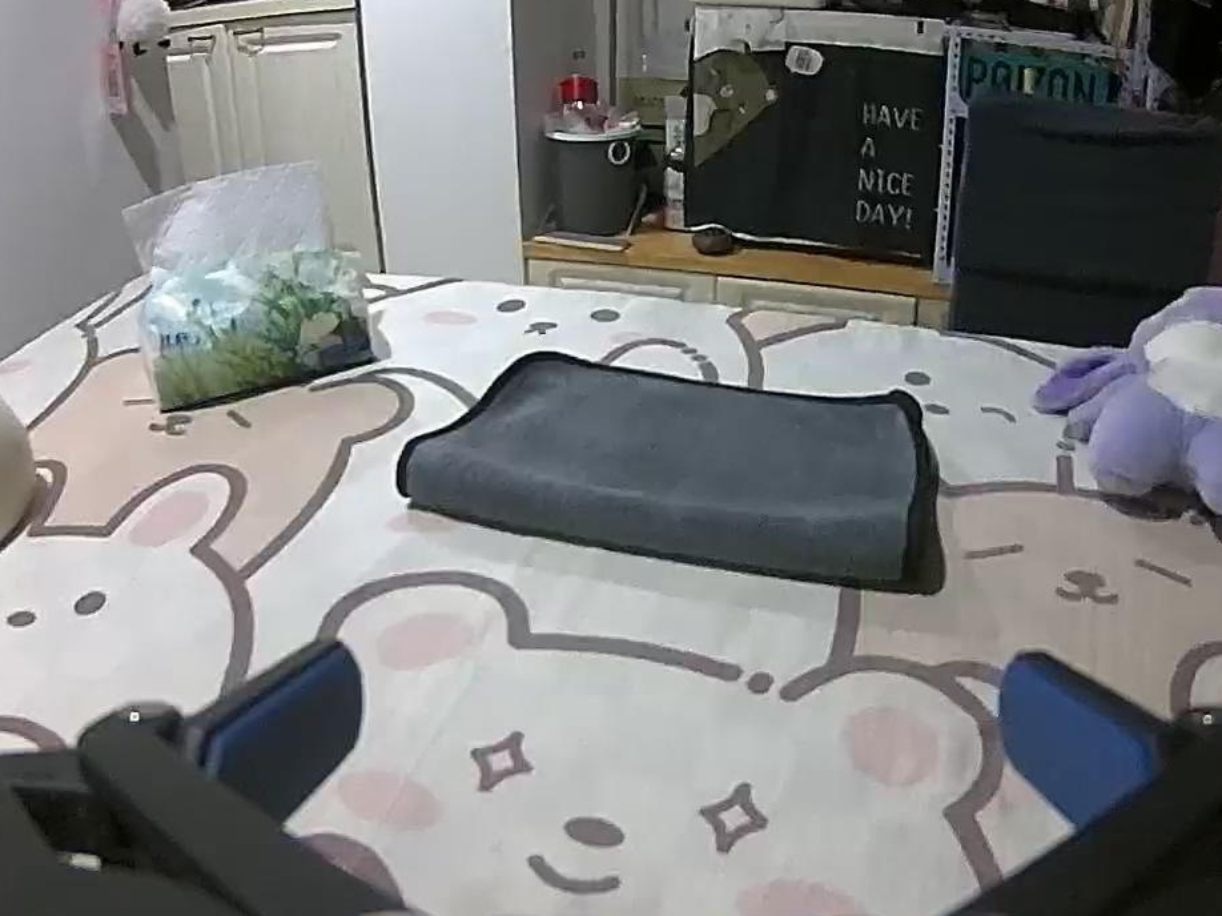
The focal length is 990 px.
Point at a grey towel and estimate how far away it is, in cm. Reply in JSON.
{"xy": [814, 487], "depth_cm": 57.5}
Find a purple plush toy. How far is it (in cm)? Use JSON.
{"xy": [1220, 404], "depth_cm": 55.0}
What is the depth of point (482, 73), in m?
2.29
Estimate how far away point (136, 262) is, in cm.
128.7
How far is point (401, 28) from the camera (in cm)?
228.8
